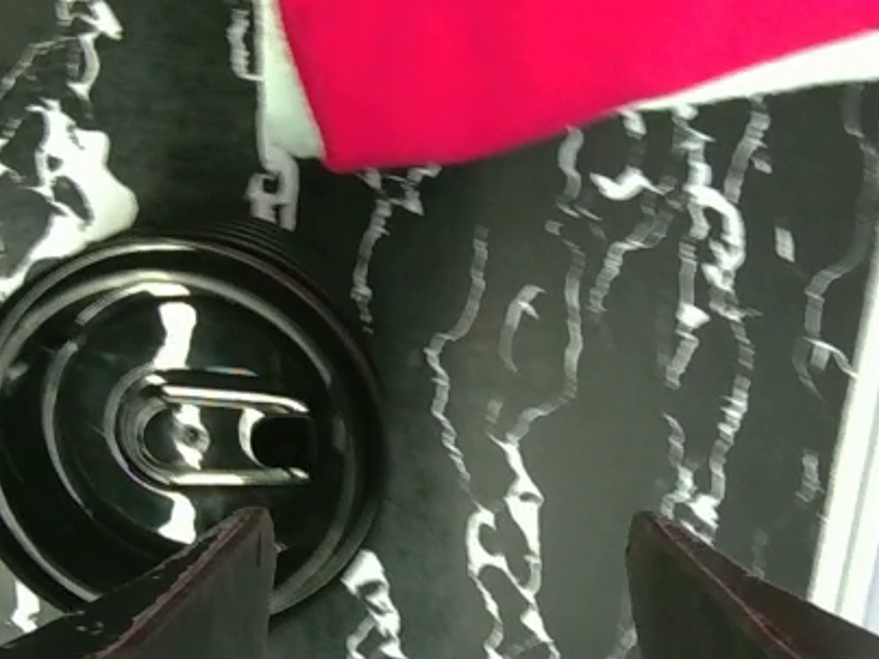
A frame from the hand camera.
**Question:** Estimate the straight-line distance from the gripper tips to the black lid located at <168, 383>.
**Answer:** The distance from the fingertips to the black lid located at <168, 383> is 79 millimetres.

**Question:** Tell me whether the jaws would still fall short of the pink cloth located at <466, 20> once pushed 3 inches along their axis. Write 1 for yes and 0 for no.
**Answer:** 1

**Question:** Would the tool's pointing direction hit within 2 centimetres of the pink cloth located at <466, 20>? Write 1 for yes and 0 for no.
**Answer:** 0

